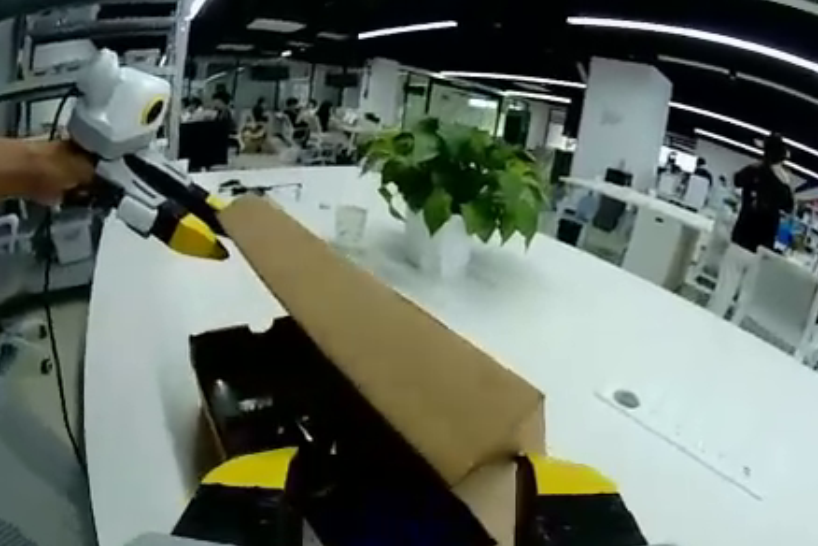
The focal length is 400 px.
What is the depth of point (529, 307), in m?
0.694
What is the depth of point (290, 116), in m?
5.498
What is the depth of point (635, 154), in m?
4.643
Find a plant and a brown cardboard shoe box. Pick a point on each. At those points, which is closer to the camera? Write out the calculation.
Plant: at (449, 169), depth ≈ 65.1 cm
Brown cardboard shoe box: at (469, 416), depth ≈ 11.5 cm
Depths: 11.5 < 65.1
Answer: brown cardboard shoe box
